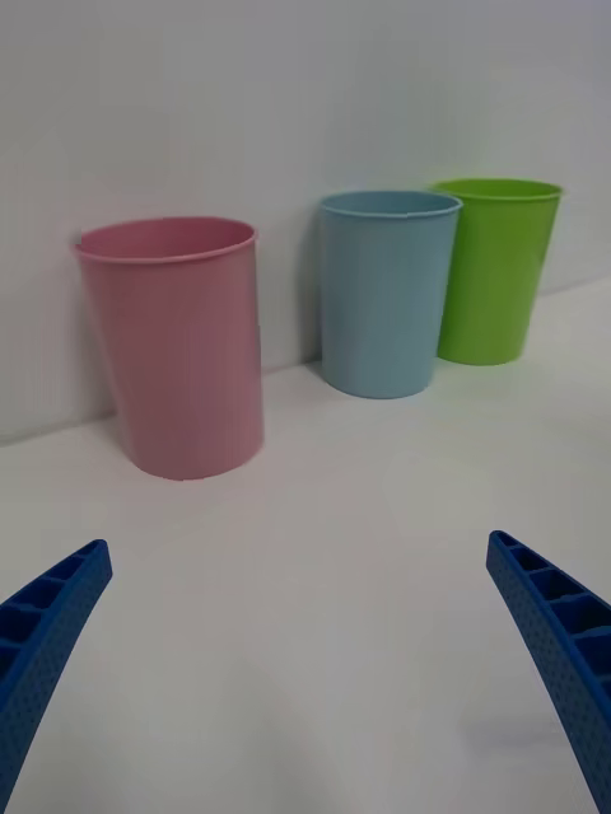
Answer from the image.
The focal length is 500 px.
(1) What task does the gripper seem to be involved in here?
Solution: Possibly sorting items into containers
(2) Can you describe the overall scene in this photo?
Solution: Three round, open-topped bins in pink, light blue and green stand in a row on a white surface against a pale wall. Two blue gripper fingers reach in from the lower left and right edges, with nothing held between them.
(3) Calculate the distance from the pink bin @ 175,346 to the light blue bin @ 385,293. Round it. Use a full sentence.
Solution: The actual distance between the pink bin @ 175,346 and the light blue bin @ 385,293 is close to 25 centimeters.
(4) Planning a pinch grasp on the pink bin @ 175,346: how wide is it? Round it. Use a full sentence.
Solution: Edge to edge, the pink bin @ 175,346 spans 14 centimeters.
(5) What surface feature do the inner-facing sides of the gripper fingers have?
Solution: They are covered in a fine, repeating textured pattern.
(6) So how far away from us is the pink bin @ 175,346 in this picture? Round it. Use a full sentence.
Solution: Seen from the camera, the pink bin @ 175,346 lies at a depth of 42 centimeters.
